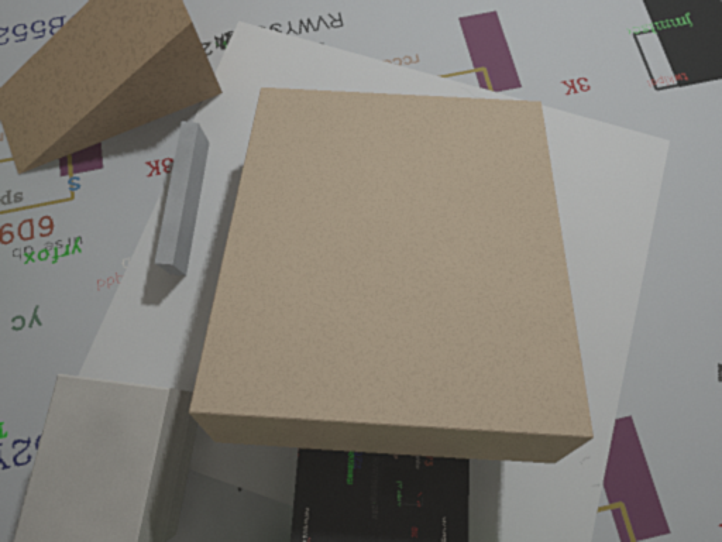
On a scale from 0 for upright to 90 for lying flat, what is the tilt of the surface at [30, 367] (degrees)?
90
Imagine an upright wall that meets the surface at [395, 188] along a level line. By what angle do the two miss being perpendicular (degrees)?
16
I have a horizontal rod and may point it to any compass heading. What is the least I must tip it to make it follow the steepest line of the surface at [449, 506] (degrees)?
0
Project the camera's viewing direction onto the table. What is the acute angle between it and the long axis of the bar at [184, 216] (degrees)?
6
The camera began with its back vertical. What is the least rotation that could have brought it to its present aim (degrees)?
75
